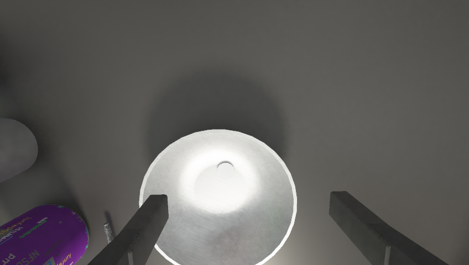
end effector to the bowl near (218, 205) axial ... 0.110 m
